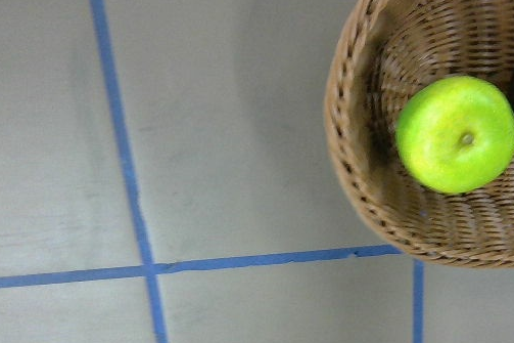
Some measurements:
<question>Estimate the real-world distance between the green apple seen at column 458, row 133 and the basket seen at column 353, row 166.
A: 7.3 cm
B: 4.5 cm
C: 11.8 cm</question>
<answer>A: 7.3 cm</answer>
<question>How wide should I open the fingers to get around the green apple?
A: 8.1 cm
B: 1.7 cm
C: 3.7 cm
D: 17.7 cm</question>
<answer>A: 8.1 cm</answer>
